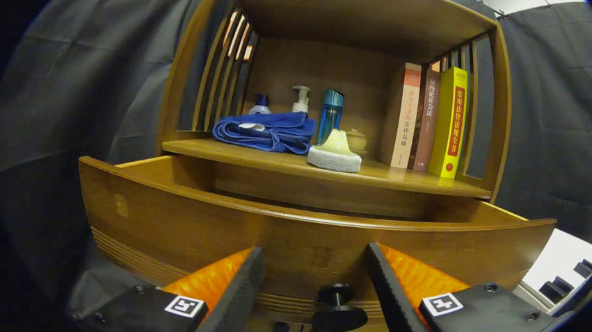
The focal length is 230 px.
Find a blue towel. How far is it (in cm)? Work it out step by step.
Pixel: (288, 133)
Edges: (216, 124), (313, 134)
Apparent size = sqrt((313 - 216)^2 + (134 - 124)^2) = 98 px
Actual size: about 19.1 cm
Depth = focal length * actual size / apparent size = 230 * 19.1 / 98 = 44.8 cm
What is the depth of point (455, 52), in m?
0.470
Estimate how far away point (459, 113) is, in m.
0.413
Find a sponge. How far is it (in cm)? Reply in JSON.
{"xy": [331, 155], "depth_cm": 31.0}
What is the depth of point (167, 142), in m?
0.305
